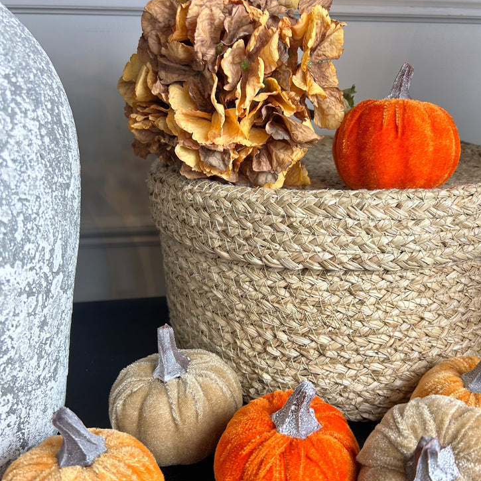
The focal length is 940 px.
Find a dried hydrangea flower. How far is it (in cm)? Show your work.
Location: (235, 78)
Edge pixels: (129, 121), (341, 36)
Size in pixels = sqrt((341 - 129)^2 + (121 - 36)^2) = 228 px
Physical size: about 14.6 cm
Depth = focal length * physical size / size in pixels = 940 * 14.6 / 228 = 60.2 cm
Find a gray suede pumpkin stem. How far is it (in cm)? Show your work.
Location: (75, 440)
Edge pixels: (58, 409), (90, 464)
Size in pixels = sqrt((90 - 58)^2 + (464 - 409)^2) = 64 px
Physical size: about 3.4 cm
Depth = focal length * physical size / size in pixels = 940 * 3.4 / 64 = 49.9 cm
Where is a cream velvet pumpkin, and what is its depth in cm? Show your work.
Location: (176, 401)
Edge pixels: (109, 407), (241, 395)
Size in pixels = sqrt((241 - 109)^2 + (407 - 395)^2) = 133 px
Physical size: about 8.4 cm
Depth = focal length * physical size / size in pixels = 940 * 8.4 / 133 = 59.4 cm
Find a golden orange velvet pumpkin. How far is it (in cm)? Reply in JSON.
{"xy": [287, 465], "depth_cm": 53.6}
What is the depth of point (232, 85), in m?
0.580
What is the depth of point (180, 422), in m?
0.587
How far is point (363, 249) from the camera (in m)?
0.573
